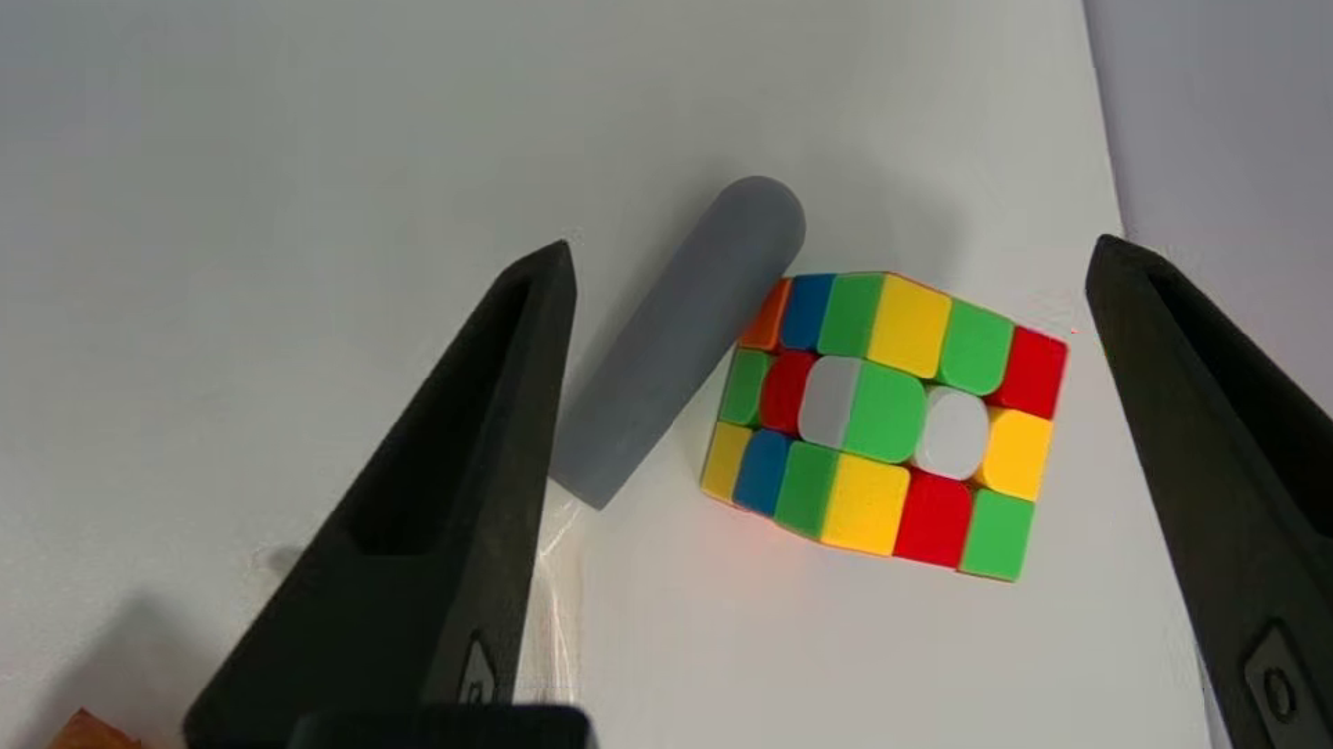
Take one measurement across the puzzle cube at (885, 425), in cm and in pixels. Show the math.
Real span ≈ 5.6 cm
Edge pixels: (855, 550), (919, 285)
Span in the image = √((919 − 855)² + (550 − 285)²) = 273 px
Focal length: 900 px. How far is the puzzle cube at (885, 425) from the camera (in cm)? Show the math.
Distance from the camera = focal length × real span / span in the image = 900 × 5.6 / 273 = 18.5 cm
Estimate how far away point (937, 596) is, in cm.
26.3
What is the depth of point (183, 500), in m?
0.17
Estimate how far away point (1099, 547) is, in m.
0.30
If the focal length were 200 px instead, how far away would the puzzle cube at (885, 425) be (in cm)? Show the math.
Distance from the camera = focal length × real span / span in the image = 200 × 5.6 / 273 = 4.1 cm
